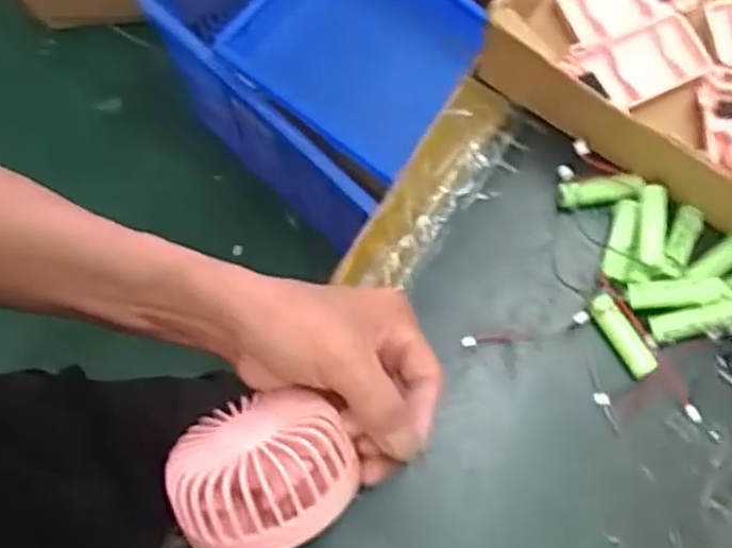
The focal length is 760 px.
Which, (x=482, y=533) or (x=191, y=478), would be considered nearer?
(x=191, y=478)

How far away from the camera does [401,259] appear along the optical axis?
444 mm

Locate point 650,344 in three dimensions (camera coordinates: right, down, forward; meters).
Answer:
(0.160, 0.040, 0.415)

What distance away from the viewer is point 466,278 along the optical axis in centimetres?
44.7

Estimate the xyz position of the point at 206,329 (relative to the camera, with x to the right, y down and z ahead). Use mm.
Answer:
(-79, 28, 386)

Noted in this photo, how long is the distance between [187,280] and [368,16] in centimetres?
62.3

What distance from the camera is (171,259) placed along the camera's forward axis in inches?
15.23

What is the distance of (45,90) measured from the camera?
1.233 metres

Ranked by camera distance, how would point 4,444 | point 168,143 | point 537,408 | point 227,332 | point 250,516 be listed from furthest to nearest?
point 168,143 → point 4,444 → point 537,408 → point 227,332 → point 250,516

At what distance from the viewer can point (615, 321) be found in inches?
16.41

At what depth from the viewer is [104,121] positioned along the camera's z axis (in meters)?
1.204

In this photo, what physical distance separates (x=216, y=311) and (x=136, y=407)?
7.56 inches

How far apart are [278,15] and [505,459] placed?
66.0 centimetres

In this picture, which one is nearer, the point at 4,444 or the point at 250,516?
the point at 250,516

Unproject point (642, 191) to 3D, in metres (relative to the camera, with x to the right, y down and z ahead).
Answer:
(0.158, -0.047, 0.426)

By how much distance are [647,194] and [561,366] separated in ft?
0.361

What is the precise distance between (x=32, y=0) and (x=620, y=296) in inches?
41.80

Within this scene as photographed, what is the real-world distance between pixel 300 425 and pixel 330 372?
1.21 inches

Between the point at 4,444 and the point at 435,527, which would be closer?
the point at 435,527

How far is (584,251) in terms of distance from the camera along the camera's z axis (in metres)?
0.437

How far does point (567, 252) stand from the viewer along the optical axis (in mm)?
439

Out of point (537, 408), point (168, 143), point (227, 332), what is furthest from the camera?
point (168, 143)

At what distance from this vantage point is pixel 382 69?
927 mm
